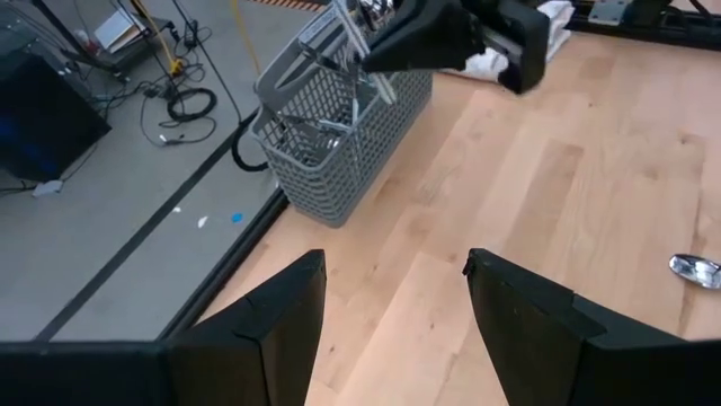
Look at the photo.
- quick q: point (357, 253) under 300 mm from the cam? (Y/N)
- N
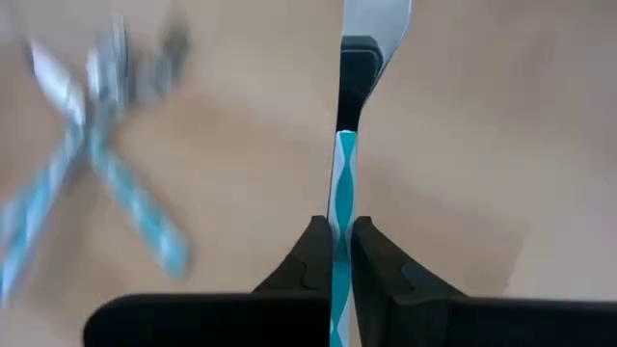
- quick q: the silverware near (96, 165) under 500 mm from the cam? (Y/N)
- Y
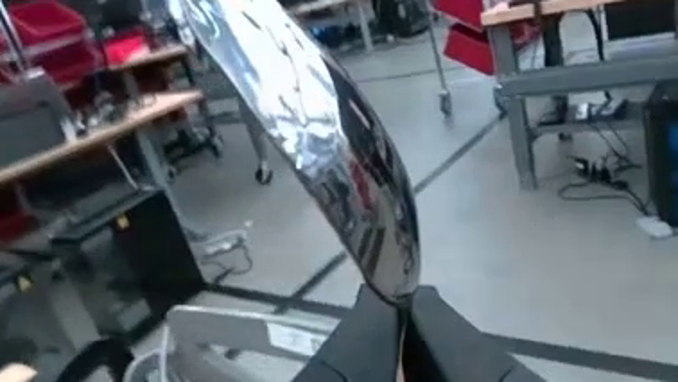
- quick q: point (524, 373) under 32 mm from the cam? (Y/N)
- N
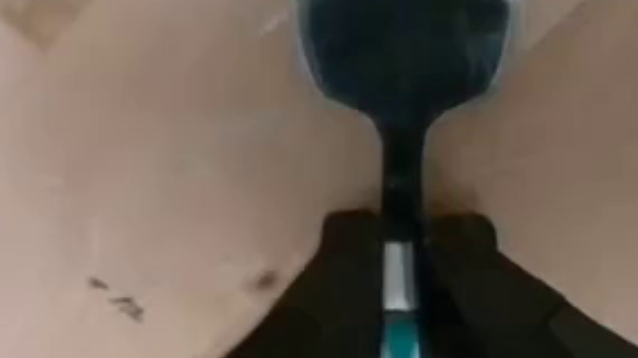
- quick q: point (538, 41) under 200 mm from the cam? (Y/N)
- Y
